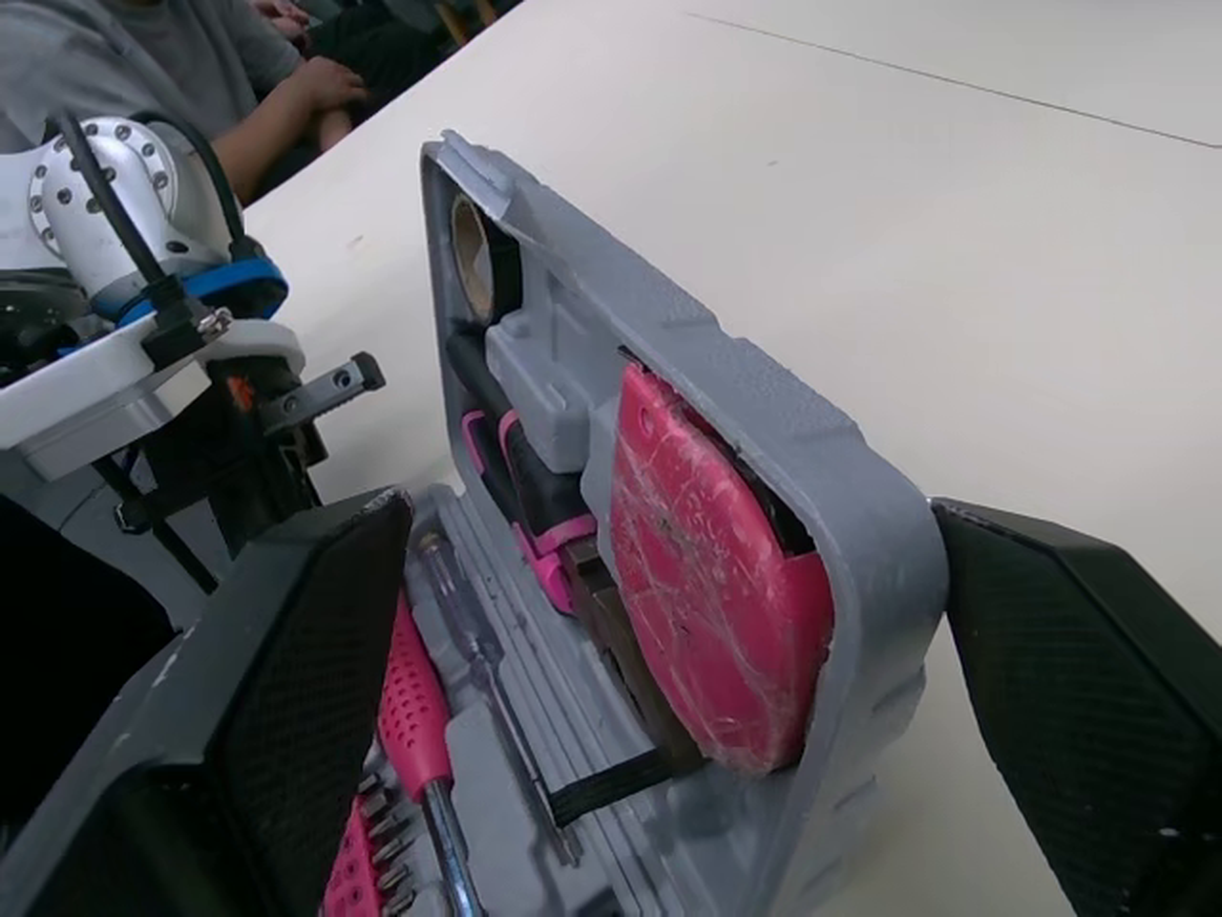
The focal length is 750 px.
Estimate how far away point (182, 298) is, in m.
0.216
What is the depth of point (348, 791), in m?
0.077
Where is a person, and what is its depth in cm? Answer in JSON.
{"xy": [174, 79], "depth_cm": 96.7}
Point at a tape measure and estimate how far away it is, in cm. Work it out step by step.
Pixel: (707, 575)
Endpoints: (620, 385), (801, 746)
Span in pixels = √((801 − 620)² + (746 − 385)²) = 404 px
Actual span ≈ 5.6 cm
Distance = focal length × actual span / span in pixels = 750 × 5.6 / 404 = 10.4 cm
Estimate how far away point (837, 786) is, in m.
0.101
